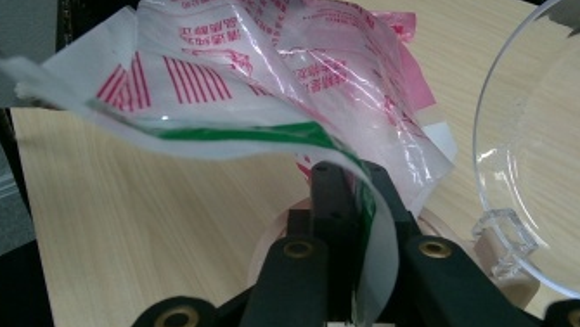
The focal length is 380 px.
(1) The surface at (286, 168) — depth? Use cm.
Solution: The range from the camera to the surface at (286, 168) is 29.8 cm.
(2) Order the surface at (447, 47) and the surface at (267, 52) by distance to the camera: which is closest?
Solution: From the camera's viewpoint, the closer of the surface at (447, 47) and the surface at (267, 52) is the surface at (267, 52).
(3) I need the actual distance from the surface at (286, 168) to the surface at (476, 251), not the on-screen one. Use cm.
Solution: The surface at (476, 251) lies at a distance from the surface at (286, 168) of about 18.3 cm.
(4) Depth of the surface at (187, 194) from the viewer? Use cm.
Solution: In this image, the depth of the surface at (187, 194) is roughly 28.7 cm.
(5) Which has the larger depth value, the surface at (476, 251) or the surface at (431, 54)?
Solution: Of the surface at (476, 251) and the surface at (431, 54), the camera is farther from the surface at (431, 54).
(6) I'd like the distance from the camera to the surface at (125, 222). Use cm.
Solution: Looking through the camera, the surface at (125, 222) is about 27.4 cm away.
